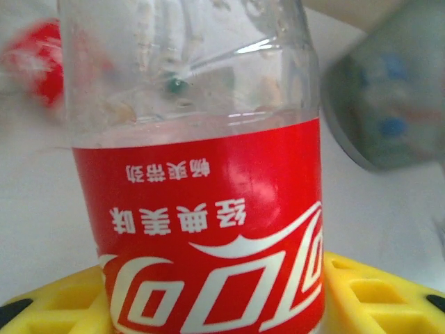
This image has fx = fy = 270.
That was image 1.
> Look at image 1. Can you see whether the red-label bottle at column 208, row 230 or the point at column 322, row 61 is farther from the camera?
The point at column 322, row 61
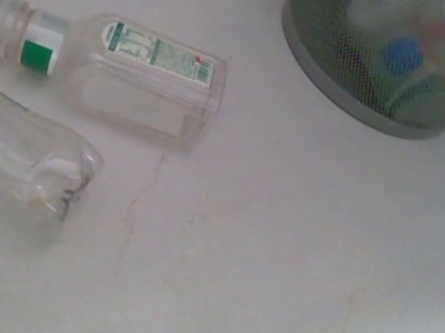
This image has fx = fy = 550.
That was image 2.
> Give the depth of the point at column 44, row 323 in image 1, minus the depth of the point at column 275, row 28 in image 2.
-18.4 inches
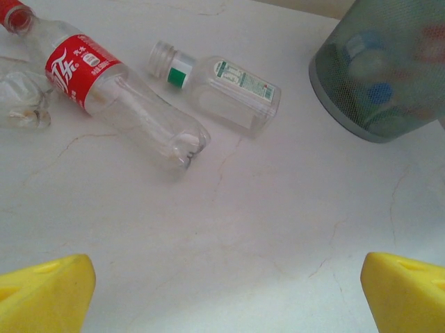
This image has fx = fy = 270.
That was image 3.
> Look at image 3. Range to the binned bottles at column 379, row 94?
15.1 inches
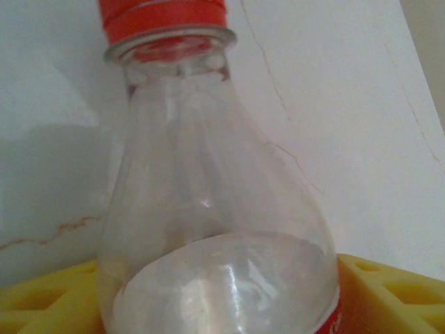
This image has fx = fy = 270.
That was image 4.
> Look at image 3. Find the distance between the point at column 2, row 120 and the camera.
8.8 inches
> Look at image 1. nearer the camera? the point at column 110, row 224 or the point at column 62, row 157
The point at column 110, row 224
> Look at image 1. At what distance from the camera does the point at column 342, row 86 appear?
15.6 inches
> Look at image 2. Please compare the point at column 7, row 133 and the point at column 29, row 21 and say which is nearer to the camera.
The point at column 7, row 133
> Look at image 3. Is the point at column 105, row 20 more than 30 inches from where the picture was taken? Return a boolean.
False
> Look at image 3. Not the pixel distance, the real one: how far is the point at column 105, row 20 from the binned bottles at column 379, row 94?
15.3 inches
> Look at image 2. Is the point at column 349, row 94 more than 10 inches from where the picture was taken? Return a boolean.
True
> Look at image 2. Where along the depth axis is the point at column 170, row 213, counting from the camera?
14.3 inches
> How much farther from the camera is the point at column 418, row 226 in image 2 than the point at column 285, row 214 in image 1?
16.1 inches
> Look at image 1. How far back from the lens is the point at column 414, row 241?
17.1 inches
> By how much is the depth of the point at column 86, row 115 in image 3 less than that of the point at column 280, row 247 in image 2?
3.9 inches
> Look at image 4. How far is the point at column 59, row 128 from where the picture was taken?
3.2 inches
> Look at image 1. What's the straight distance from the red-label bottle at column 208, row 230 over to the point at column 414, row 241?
20.0 inches
